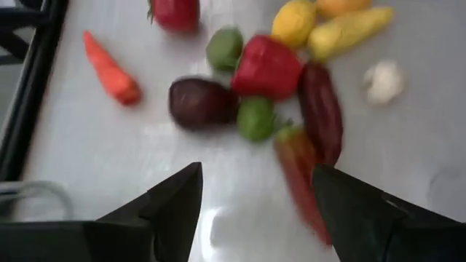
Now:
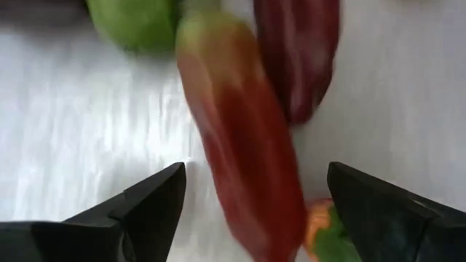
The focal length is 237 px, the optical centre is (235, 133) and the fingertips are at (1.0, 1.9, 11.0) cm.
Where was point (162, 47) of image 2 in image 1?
[265, 138]
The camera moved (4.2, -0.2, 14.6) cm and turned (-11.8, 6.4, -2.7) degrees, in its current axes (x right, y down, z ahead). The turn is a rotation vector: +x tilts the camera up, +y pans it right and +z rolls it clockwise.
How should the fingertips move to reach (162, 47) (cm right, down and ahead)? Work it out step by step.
Same point in image 1: (265, 138)
Lens distortion: small
With the camera's turn undone = (265, 138) rotated by (11.8, -6.4, 2.7) degrees = (239, 90)
Parallax in x = 239 − 162 = 77 px
Pixels from centre = 239 − 235 = 4 px
Depth = (focal length × move right − pixels from centre × move ahead) / parallax = (237 × 4.2 − 4 × 14.6) / 77 = (995.4 − 58.4) / 77 = 937 / 77 = 12.2 cm
Right of the camera = (x − centre x) × depth / focal length = (162 − 235) × 12.2 / 237 = -3.8 cm
Down from the camera = (y − centre y) × depth / focal length = (47 − 133) × 12.2 / 237 = -4.4 cm
Offset = (right, down, depth) − fingertips = (-3.8, -4.4, 12.2) − (1.0, 1.9, 11.0) = (-4.8, -6.3, 1.2) cm
Between the fingers? no
